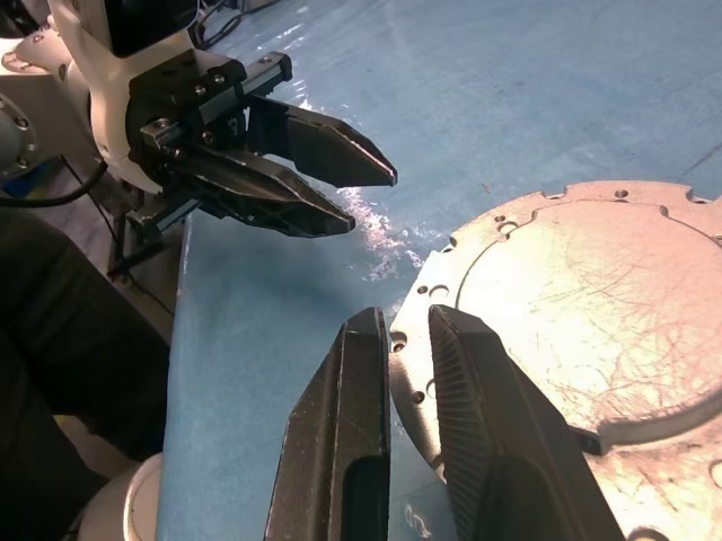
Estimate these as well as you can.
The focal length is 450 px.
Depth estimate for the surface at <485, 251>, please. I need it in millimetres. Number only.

122

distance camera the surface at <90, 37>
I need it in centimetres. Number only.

15.4

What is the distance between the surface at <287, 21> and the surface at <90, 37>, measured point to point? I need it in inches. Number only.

18.9

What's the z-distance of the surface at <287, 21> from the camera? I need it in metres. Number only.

0.569

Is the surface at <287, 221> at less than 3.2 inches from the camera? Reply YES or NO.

NO

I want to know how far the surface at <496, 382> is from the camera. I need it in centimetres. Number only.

7.3

